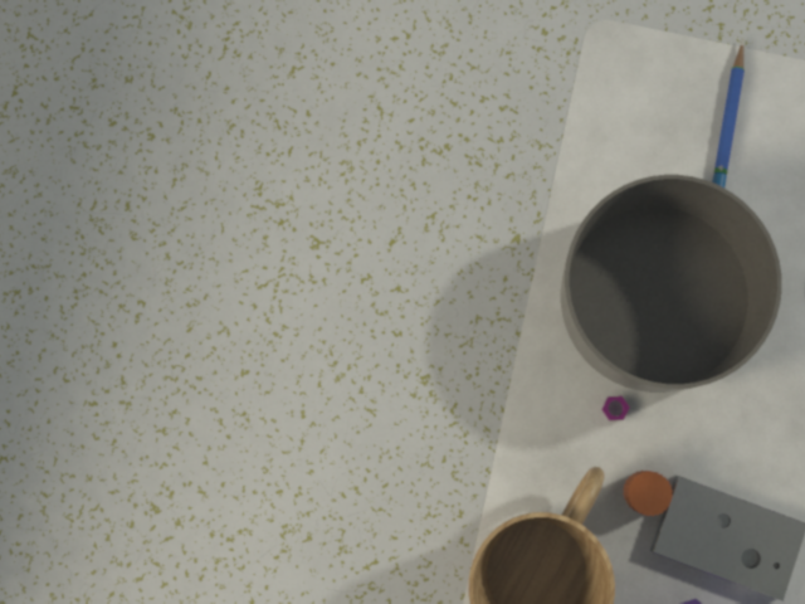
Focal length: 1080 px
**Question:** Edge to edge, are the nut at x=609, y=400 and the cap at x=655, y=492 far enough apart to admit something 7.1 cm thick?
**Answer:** No.

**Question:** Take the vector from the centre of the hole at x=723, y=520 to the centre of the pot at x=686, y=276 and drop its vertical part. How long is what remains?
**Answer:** About 15.4 cm.

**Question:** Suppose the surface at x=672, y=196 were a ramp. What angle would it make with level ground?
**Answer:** About 89 deg.

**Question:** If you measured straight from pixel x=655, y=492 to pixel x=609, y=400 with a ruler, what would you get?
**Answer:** About 6.8 cm.

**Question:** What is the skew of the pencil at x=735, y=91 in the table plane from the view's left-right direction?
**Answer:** About 78 deg.

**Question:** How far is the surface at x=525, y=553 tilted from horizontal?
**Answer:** About 0 deg.

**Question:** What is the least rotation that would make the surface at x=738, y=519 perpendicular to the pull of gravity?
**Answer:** About 0 deg.

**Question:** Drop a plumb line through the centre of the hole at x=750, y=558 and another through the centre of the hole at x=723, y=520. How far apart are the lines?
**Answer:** About 3.0 cm.

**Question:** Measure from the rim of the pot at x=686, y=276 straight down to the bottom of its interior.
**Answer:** About 7.2 cm.

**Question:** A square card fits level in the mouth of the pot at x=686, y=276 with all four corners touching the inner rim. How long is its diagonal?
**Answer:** About 12.8 cm.

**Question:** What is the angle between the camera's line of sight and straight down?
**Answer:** About 9 deg.

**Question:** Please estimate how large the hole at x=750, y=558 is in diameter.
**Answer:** About 1.3 cm.

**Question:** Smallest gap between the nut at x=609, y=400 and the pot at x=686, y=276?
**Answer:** About 0.7 cm.

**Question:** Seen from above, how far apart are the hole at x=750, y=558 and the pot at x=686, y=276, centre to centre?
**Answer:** About 18.2 cm.

